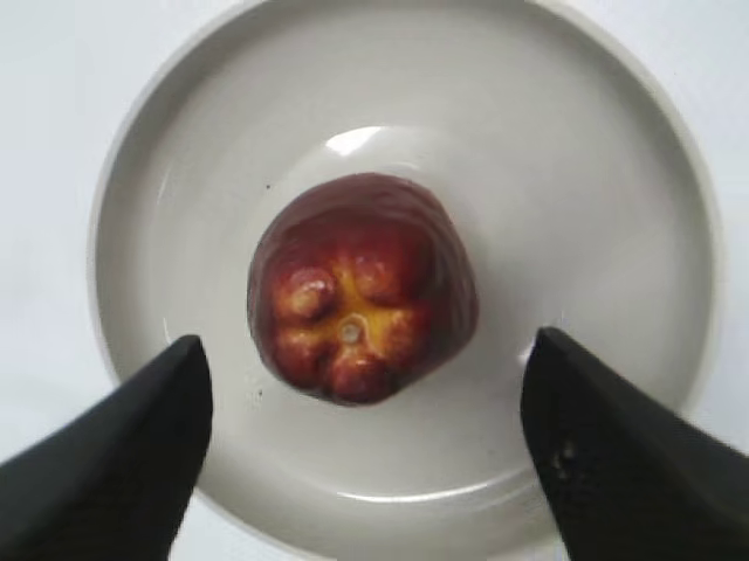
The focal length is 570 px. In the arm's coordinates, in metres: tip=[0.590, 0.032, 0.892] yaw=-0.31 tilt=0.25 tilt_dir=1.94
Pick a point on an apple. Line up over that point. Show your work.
Apple: pixel (361, 286)
Going straight down, the gripper lands at: (387, 331)
Error right in the picture: about -0.007 m
Error up in the picture: about 0.012 m
Picture right, in the arm's axes = (cos(yaw), sin(yaw)) = (cos(-0.31), sin(-0.31)) = (0.952, -0.305)
Picture up, in the arm's axes = (-sin(yaw), cos(yaw)) = (0.305, 0.952)
Move = error right * picture right + error up * picture up = -0.007 * (0.952, -0.305) + 0.012 * (0.305, 0.952) = (-0.003, 0.014) m
Target = tip + move = (0.590, 0.032) + (-0.003, 0.014) = (0.587, 0.046) m
Length of the move = sqrt((-0.003)^2 + 0.014^2) = 0.014 m
Lined up before the move (within 0.02 m)? 0.014 < 0.02, so yes
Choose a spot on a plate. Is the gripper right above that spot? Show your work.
Plate: pixel (609, 175)
Going straight down, the gripper lands at: (387, 331)
Error right in the picture: about 0.071 m
Error up in the picture: about 0.035 m
Picture right, in the arm's axes = (cos(yaw), sin(yaw)) = (cos(-0.31), sin(-0.31)) = (0.952, -0.305)
Picture up, in the arm's axes = (-sin(yaw), cos(yaw)) = (0.305, 0.952)
Move = error right * picture right + error up * picture up = 0.071 * (0.952, -0.305) + 0.035 * (0.305, 0.952) = (0.078, 0.012) m
Target = tip + move = (0.590, 0.032) + (0.078, 0.012) = (0.668, 0.044) m
Length of the move = sqrt(0.078^2 + 0.012^2) = 0.079 m
Lined up (within 0.02 m)? 0.079 >= 0.02, so no
